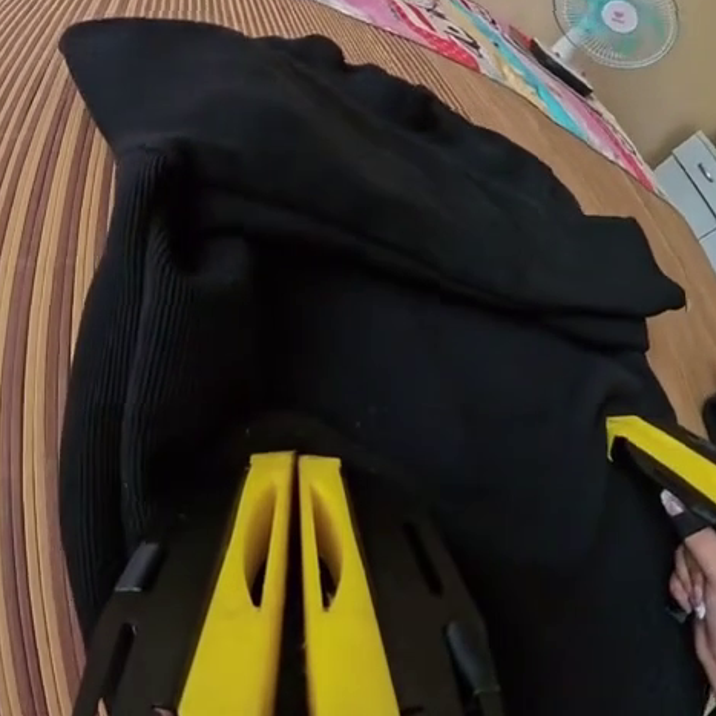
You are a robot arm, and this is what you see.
the point at 9,379 observed depth:
149 millimetres.
camera depth of the point at 36,446:
142 millimetres.
more distant of the point at 8,220 / the point at 535,151:
The point at 535,151.
d_depth(the point at 594,163, the point at 31,229):
681 millimetres.
the point at 597,132 depth from viewpoint:
1102 millimetres.
